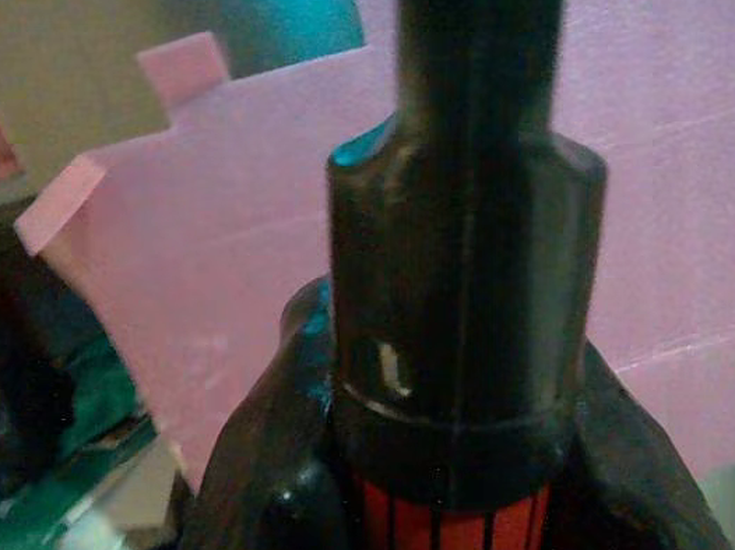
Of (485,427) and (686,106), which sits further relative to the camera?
(686,106)

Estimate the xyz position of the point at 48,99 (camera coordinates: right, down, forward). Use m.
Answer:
(-0.161, -0.088, 0.287)

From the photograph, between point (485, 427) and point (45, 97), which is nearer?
point (485, 427)

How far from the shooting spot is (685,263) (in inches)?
14.34

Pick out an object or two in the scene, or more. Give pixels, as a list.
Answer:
- black handle (461, 306)

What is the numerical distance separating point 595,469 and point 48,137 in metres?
0.315

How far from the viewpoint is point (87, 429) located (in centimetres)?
70.6

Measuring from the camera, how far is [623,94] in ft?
1.043

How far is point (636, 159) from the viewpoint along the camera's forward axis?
333mm

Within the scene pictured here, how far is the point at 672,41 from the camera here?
0.312 metres

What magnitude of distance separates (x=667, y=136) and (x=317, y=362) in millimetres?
337

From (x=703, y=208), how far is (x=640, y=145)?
0.219ft

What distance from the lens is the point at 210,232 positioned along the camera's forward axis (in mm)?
317

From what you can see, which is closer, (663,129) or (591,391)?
(591,391)

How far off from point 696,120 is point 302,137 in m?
0.237

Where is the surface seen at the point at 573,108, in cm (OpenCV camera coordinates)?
(11.8, -9.6, 31.6)

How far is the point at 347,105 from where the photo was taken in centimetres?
30.2

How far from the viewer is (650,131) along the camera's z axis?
12.93 inches
